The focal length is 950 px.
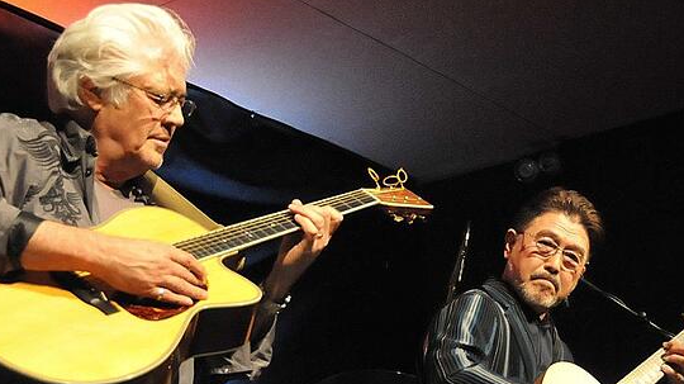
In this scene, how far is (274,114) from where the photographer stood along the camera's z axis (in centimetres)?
573

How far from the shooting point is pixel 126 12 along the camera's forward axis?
8.57 ft

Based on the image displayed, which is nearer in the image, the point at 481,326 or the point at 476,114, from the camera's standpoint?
the point at 481,326

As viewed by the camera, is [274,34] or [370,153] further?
[370,153]

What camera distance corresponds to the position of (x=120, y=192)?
2.71 meters

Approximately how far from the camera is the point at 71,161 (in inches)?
95.0

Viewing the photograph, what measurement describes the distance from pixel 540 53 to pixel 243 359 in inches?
112

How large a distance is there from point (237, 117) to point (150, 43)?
2.95m

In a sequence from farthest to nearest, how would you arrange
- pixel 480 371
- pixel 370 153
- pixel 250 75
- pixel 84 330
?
pixel 370 153 → pixel 250 75 → pixel 480 371 → pixel 84 330

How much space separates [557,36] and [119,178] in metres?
2.74

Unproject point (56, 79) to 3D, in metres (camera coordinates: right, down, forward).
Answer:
(-0.76, -0.30, 2.60)

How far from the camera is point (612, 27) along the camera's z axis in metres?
4.58

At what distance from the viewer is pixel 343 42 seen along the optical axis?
491 centimetres

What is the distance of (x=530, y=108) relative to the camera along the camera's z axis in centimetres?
555

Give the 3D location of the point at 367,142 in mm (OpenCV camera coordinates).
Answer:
(167, -316, 6108)

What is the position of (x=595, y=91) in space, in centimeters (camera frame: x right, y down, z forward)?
(142, -56, 528)

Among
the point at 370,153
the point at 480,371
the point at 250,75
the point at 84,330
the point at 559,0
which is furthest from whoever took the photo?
the point at 370,153

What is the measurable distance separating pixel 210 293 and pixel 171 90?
66 centimetres

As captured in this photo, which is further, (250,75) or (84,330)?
(250,75)

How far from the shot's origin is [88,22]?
2.60 meters

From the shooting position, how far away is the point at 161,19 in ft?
8.71

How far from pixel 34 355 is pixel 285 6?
302 centimetres

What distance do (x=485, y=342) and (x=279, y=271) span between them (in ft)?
3.36
